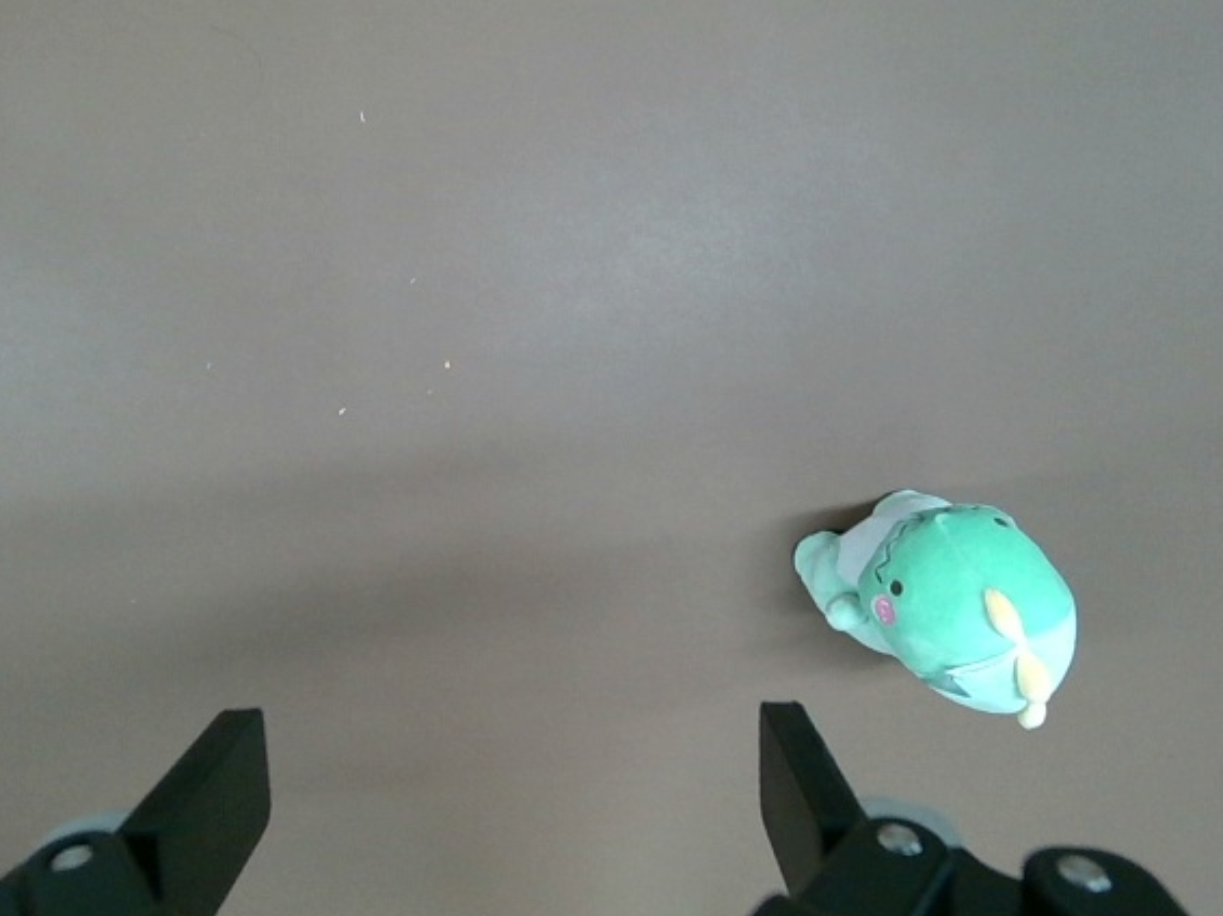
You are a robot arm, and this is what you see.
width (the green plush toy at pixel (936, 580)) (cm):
9.5
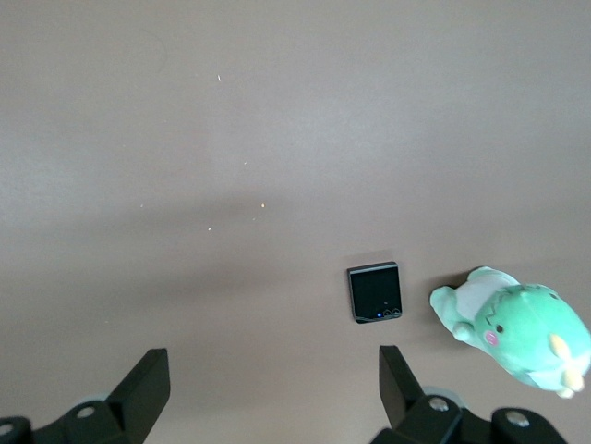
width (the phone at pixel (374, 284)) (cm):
7.0
